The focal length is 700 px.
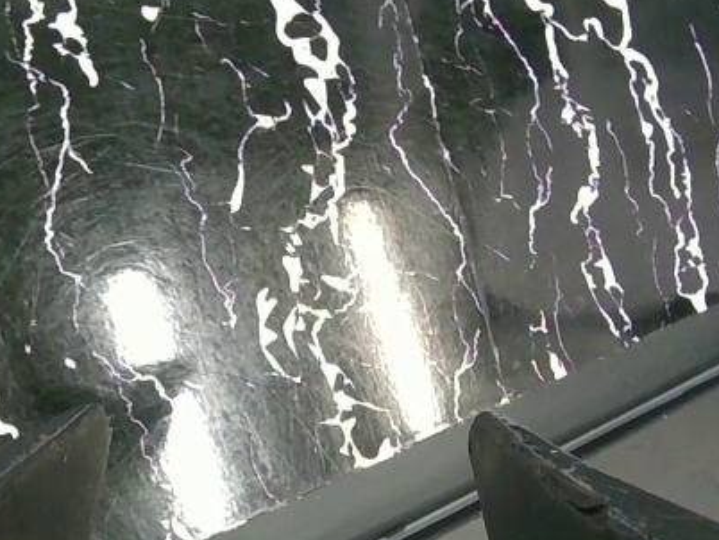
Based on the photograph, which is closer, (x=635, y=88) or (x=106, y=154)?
(x=106, y=154)

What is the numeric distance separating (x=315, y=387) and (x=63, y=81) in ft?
0.490

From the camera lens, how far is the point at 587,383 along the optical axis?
1.160 ft

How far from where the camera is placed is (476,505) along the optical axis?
318 mm

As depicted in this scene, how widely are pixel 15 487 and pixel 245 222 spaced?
0.615 ft

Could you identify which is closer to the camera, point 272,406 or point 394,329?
point 272,406

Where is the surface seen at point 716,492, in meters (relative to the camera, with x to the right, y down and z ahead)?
(0.194, 0.122, 0.386)

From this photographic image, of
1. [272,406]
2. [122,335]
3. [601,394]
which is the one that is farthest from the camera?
[601,394]

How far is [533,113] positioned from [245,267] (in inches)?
6.43

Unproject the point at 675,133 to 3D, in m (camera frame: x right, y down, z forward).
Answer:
(0.166, -0.071, 0.391)

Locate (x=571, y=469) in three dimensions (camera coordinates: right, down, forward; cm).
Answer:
(3.3, 3.1, 10.9)

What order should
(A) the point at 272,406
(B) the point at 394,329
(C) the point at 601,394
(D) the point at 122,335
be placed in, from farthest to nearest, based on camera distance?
(C) the point at 601,394 > (B) the point at 394,329 > (A) the point at 272,406 > (D) the point at 122,335

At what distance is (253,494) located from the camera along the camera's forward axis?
267mm

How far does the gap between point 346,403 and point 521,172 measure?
13.9cm

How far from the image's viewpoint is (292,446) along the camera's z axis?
276 mm

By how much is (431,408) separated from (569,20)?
20.2cm

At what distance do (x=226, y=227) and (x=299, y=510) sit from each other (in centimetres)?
11.7

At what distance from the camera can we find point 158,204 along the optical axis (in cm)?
25.8

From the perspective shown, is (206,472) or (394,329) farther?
(394,329)

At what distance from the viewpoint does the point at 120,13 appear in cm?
25.8

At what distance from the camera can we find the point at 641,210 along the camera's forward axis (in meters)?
0.376

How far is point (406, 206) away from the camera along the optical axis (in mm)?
310

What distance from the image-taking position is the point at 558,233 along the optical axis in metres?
0.349
